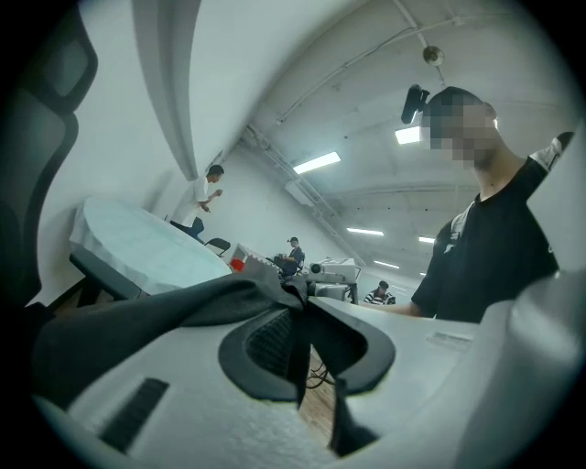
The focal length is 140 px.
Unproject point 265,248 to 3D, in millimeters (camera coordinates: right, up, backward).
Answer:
(-907, -482, -4163)

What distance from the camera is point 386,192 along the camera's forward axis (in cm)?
291.6

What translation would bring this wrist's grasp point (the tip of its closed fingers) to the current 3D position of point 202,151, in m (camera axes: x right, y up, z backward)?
(-1.218, 1.118, -1.343)

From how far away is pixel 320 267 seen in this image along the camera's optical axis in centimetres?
24.7

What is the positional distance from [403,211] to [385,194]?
2.556 feet

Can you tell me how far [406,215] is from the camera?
10.637 ft

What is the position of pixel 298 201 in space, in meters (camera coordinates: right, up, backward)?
(0.082, 1.077, -4.573)

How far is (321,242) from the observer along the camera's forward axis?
5.194 metres

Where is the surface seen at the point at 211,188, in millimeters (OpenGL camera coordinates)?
(-2148, 1140, -3110)

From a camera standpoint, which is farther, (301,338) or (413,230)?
(413,230)

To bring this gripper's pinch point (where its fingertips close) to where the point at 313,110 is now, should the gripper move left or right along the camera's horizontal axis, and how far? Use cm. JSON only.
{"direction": "right", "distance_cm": 29.8}

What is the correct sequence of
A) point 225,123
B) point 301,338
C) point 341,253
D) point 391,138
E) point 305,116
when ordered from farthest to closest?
point 341,253
point 305,116
point 391,138
point 225,123
point 301,338

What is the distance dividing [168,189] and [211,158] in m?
0.994

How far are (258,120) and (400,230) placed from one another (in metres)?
5.063

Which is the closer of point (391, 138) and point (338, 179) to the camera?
point (391, 138)

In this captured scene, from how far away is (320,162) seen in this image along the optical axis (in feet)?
8.122

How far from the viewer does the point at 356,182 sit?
3.290m

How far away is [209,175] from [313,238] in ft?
13.145

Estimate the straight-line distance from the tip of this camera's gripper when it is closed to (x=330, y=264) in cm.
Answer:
15.1

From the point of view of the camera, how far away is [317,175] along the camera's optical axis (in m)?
3.650

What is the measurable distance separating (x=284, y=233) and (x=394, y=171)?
11.231ft

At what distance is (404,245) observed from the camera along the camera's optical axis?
444.7 cm

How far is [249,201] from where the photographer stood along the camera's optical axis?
146.94 inches

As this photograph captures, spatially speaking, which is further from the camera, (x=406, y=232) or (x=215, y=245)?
(x=406, y=232)

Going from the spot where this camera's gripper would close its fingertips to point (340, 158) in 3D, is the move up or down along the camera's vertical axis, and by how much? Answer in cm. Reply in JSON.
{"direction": "up", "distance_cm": 134.5}

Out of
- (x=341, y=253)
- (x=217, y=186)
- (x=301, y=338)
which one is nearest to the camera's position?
(x=301, y=338)

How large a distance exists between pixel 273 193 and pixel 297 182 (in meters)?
0.813
